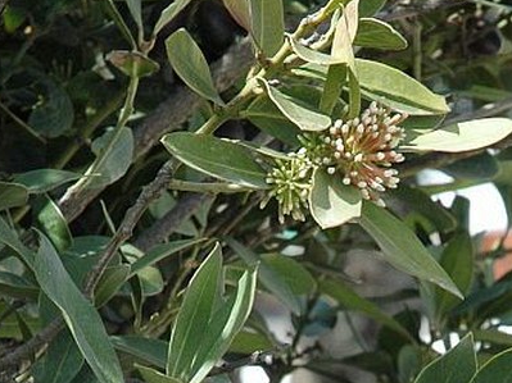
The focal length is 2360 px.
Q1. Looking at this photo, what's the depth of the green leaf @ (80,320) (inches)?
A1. 26.7 inches

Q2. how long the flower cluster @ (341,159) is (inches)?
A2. 1.8 inches

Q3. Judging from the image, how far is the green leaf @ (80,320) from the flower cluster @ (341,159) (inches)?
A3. 3.5 inches

